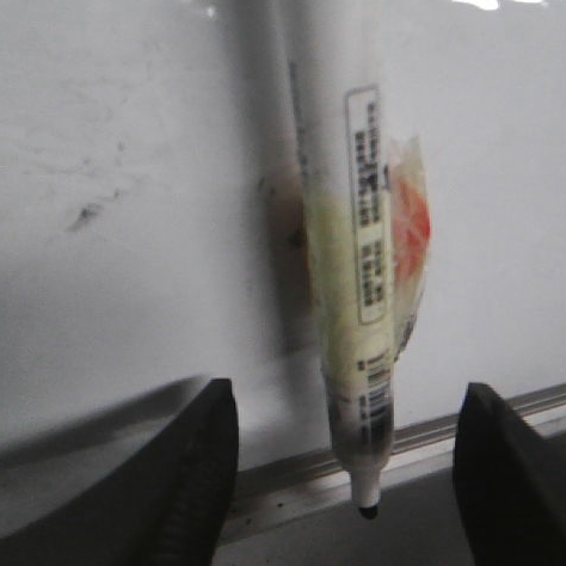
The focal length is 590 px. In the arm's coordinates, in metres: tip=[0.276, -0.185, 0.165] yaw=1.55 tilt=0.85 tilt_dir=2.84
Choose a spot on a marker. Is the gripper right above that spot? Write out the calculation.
Marker: pixel (365, 326)
Spot straight below the gripper: (350, 422)
Error right in the image ≈ -0.004 m
Error up in the image ≈ 0.014 m
Image right, in the arm's axes = (cos(yaw), sin(yaw)) = (cos(1.55), sin(1.55)) = (0.021, 1.000)
Image up, in the arm's axes = (-sin(yaw), cos(yaw)) = (-1.000, 0.021)
Move = error right · image right + error up · image up = -0.004 · (0.021, 1.000) + 0.014 · (-1.000, 0.021) = (-0.014, -0.004) m
Target = tip + move = (0.276, -0.185) + (-0.014, -0.004) = (0.262, -0.189) m
Length of the move = √((-0.014)² + (-0.004)²) = 0.015 m
Lined up (within 0.02 m)? 0.015 < 0.02, so yes
